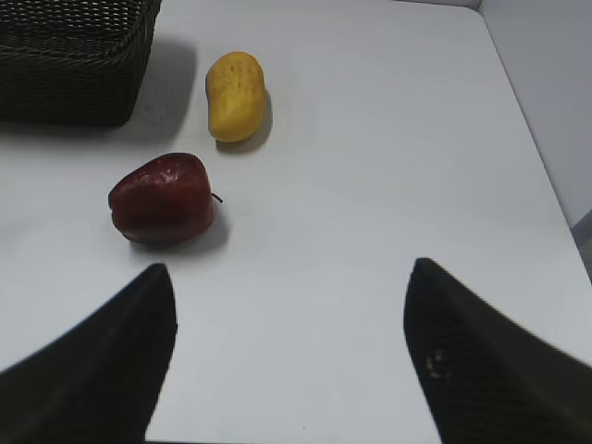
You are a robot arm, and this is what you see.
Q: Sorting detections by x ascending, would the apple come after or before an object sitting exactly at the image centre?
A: before
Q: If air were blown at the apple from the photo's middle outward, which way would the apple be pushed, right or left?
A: left
